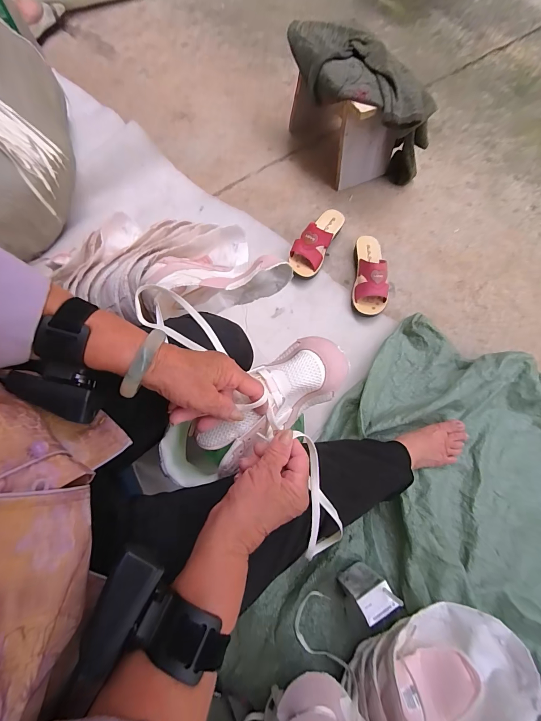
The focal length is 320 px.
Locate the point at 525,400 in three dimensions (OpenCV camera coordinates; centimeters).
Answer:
(55.5, 8.7, 69.6)

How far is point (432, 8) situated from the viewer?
4.131 ft

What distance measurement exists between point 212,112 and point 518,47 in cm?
116.6

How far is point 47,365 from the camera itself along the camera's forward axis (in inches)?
10.40

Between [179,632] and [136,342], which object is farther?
[136,342]

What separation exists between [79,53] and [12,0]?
0.196 m

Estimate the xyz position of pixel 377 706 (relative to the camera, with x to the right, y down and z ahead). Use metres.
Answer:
(0.151, 0.489, 0.453)

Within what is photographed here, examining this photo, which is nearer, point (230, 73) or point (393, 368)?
point (393, 368)

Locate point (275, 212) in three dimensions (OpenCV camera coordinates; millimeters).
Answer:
(15, -403, 874)

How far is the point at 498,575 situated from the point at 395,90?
102.4 centimetres

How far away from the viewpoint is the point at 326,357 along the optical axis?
0.373 meters

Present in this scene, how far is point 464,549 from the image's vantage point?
2.017 ft

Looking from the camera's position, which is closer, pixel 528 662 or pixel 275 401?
pixel 275 401

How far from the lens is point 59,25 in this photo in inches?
46.52

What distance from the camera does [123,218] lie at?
0.574 meters

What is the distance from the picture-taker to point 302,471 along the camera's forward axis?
0.980 feet

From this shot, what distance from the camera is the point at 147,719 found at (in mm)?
185

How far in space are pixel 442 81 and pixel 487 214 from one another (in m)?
0.604

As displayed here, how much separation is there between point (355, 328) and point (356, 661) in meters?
0.632

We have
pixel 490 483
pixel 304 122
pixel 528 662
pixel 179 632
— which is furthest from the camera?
pixel 304 122

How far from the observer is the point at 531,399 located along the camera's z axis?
68.3 cm

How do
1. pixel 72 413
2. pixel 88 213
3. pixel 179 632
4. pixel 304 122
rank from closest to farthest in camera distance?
1. pixel 179 632
2. pixel 72 413
3. pixel 88 213
4. pixel 304 122

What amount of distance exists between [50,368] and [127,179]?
2.868ft
